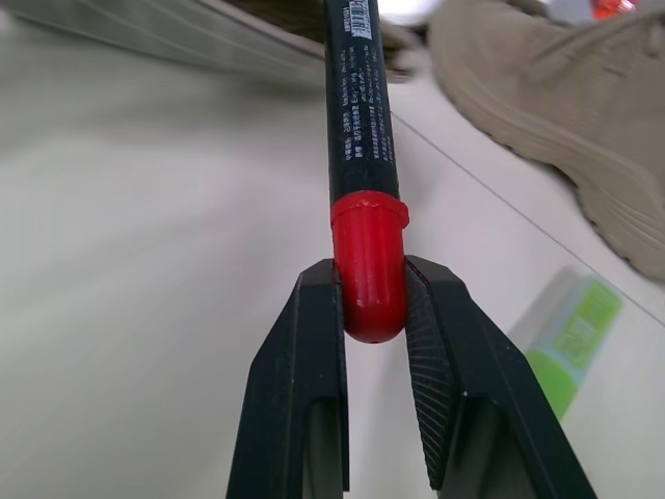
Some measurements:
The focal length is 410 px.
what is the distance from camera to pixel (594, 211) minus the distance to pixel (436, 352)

~19.2 centimeters

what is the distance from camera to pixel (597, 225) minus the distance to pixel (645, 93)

~3.8 centimeters

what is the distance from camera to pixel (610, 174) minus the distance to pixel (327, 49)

~12.6 centimeters

